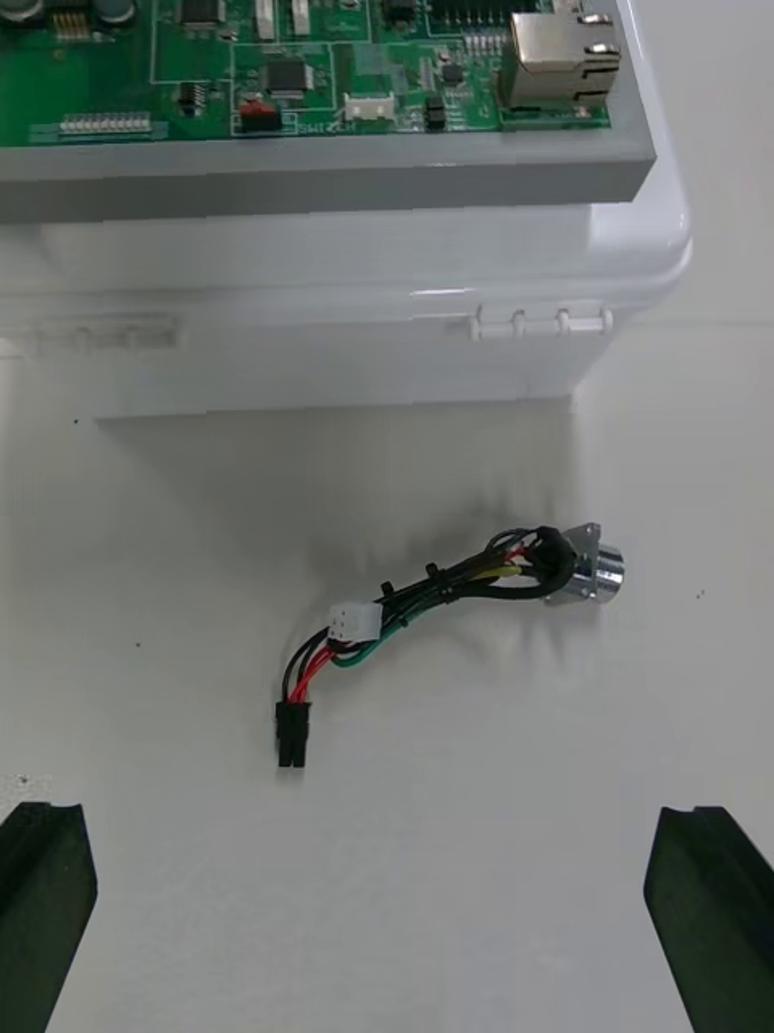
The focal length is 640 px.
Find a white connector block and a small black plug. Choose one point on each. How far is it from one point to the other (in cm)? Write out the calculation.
White connector block: pixel (342, 622), depth ~ 24.0 cm
Small black plug: pixel (291, 722), depth ~ 25.8 cm
Difference in the image plane ~ 4.9 cm
Depth difference = 25.8 - 24.0 = 1.8 cm
Straight-line distance = sqrt(difference in the image plane**2 + depth difference**2) = sqrt(4.9**2 + 1.8**2) = 5.2 cm
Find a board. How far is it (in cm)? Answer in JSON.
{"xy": [52, 81], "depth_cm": 15.9}
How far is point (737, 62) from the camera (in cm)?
38.7
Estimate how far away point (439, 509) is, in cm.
29.6
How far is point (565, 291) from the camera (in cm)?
21.0
